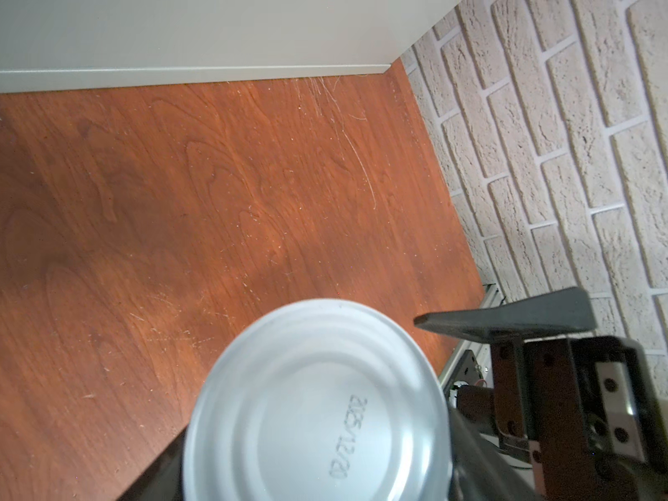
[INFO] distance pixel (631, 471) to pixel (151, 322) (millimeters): 287
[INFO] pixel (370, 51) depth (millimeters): 416
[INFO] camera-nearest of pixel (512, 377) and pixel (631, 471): pixel (631, 471)
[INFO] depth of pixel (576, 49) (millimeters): 452
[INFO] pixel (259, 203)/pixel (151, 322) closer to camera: pixel (151, 322)
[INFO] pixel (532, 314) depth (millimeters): 138
